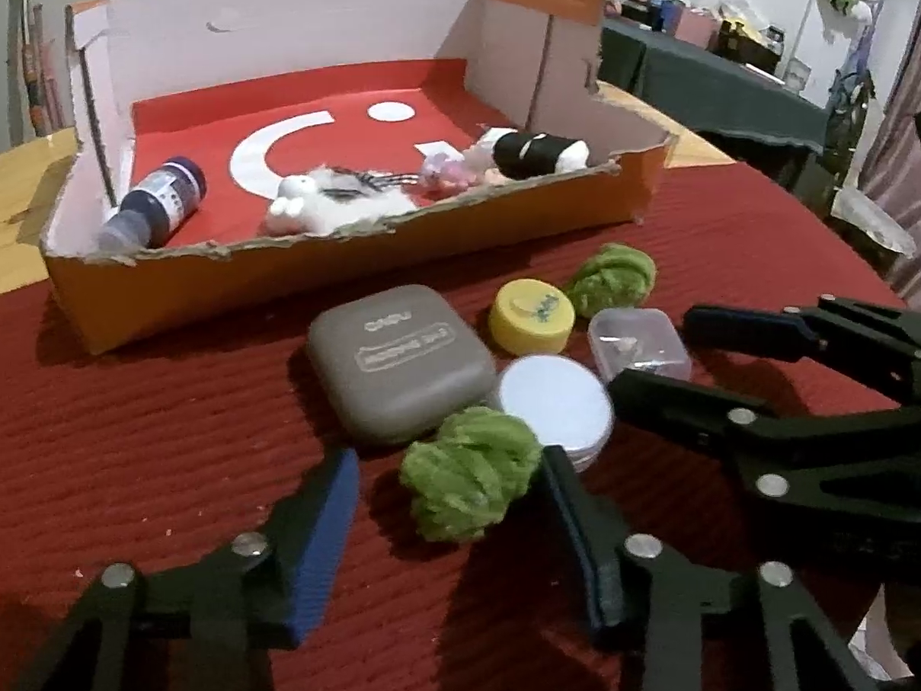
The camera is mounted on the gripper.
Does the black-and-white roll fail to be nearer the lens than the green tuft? yes
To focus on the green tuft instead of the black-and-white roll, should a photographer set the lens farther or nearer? nearer
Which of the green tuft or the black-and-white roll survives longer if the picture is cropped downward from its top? the green tuft
